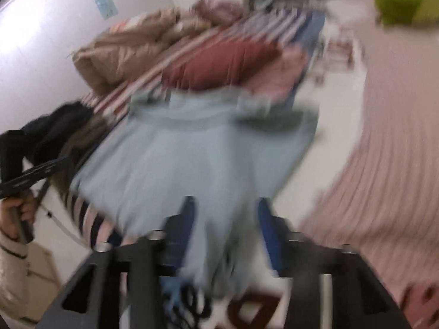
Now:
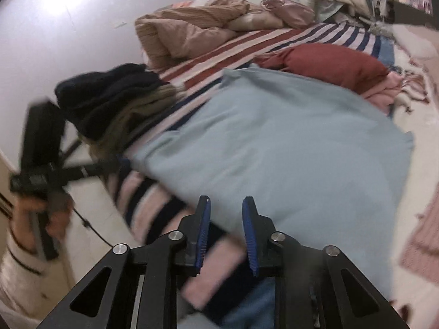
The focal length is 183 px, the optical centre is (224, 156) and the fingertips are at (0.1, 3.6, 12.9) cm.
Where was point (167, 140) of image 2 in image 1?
[92, 166]
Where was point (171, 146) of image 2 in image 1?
[93, 170]
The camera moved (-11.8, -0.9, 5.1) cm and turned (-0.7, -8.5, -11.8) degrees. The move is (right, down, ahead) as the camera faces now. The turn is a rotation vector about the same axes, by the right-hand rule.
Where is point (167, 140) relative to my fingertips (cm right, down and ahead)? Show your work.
In image 1: (92, 166)
Lens distortion: too large to triangulate
Estimated depth ≈ 26.4 cm
Right of the camera ≈ -8.5 cm
Down from the camera ≈ -2.4 cm
Offset = (right, down, depth) − fingertips = (-8.5, -2.4, 26.4) − (0.1, 3.6, 12.9) = (-8.6, -6.0, 13.5) cm
Between the fingers? no
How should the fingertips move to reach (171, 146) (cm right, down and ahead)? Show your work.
In image 1: (93, 170)
Lens distortion: too large to triangulate
Estimated depth ≈ 25.7 cm
Right of the camera ≈ -7.6 cm
Down from the camera ≈ -1.5 cm
Offset = (right, down, depth) − fingertips = (-7.6, -1.5, 25.7) − (0.1, 3.6, 12.9) = (-7.7, -5.1, 12.8) cm
Between the fingers? no
